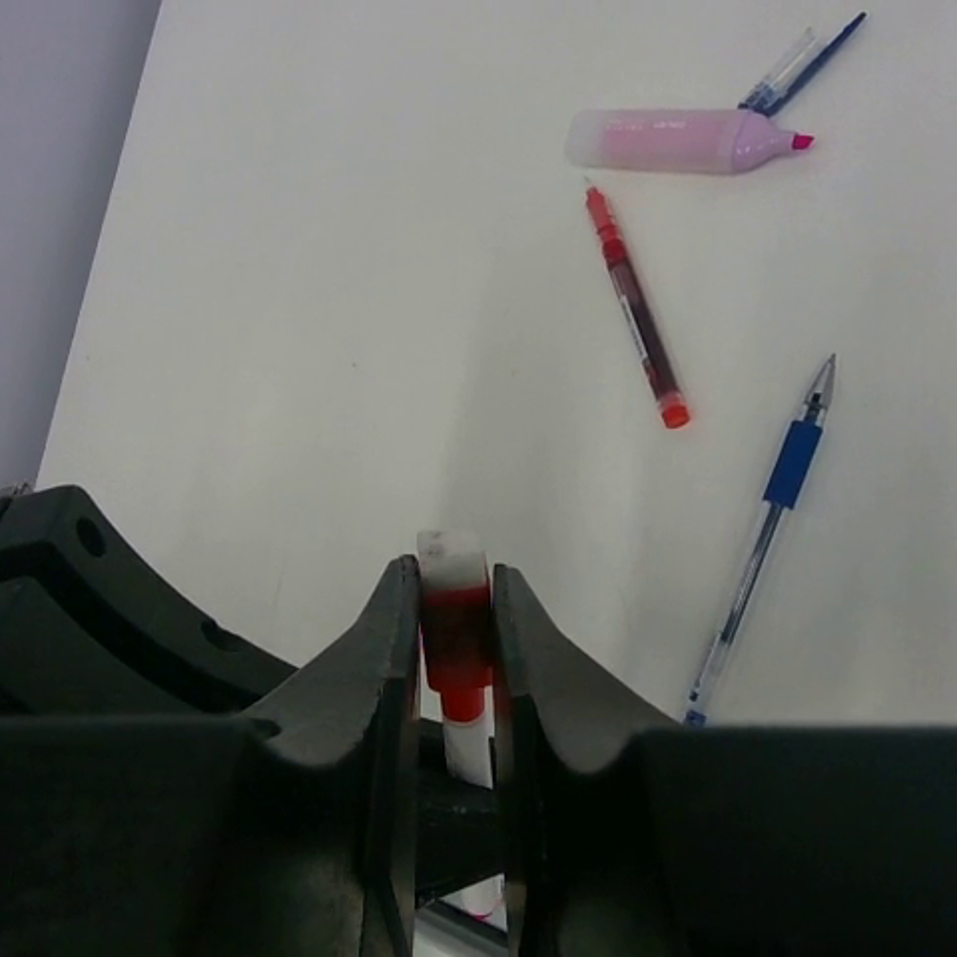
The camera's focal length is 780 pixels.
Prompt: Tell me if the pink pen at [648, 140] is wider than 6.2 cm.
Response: no

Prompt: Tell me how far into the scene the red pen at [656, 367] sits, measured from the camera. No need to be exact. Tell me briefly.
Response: Around 30 cm.

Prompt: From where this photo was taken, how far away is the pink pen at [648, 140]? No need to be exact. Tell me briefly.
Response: 32 cm, roughly.

